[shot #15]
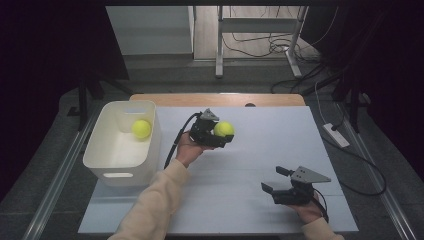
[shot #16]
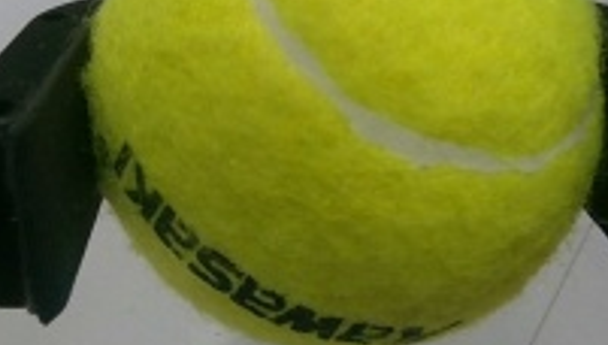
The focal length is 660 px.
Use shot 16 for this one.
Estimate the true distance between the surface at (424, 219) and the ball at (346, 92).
They're about 16 mm apart.

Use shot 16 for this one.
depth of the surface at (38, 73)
Depth: 84 mm.

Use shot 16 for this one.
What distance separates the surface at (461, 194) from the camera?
Its depth is about 72 mm.

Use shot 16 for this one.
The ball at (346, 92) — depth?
Roughly 69 mm from the viewpoint.

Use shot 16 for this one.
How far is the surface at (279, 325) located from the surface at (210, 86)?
About 32 mm, straight-line.

